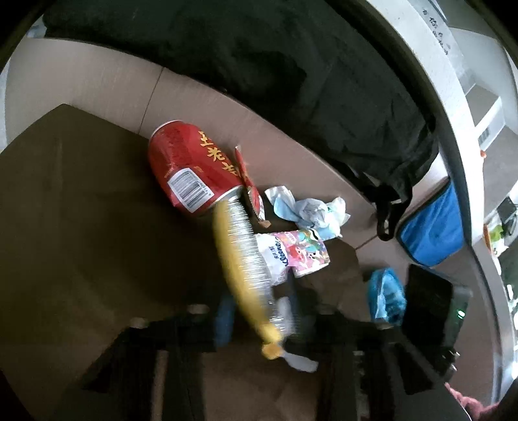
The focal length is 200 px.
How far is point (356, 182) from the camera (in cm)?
27.3
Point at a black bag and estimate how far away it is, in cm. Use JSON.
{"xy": [292, 60], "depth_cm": 14.0}
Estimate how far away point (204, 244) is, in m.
0.184
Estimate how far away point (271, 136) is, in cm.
22.4
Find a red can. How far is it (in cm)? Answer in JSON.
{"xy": [195, 174], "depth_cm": 16.2}
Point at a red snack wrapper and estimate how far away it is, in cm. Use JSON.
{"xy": [254, 196], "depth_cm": 20.6}
